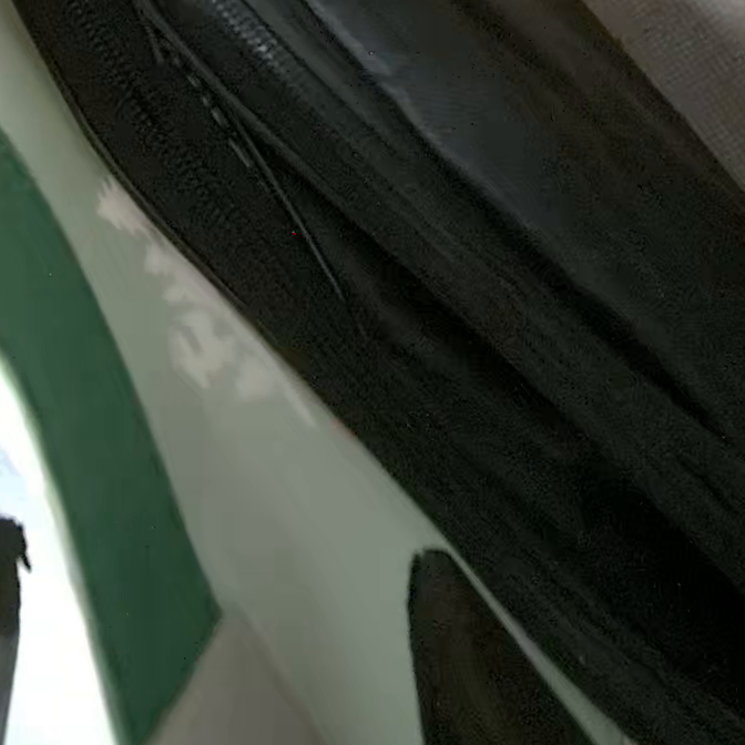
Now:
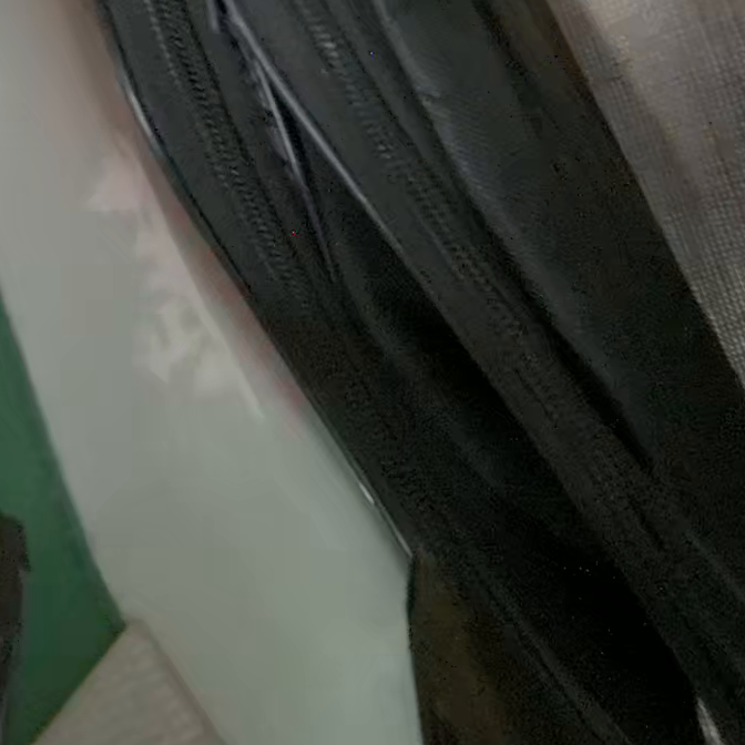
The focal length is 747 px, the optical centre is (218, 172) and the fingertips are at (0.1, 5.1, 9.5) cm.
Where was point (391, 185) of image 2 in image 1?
[350, 171]
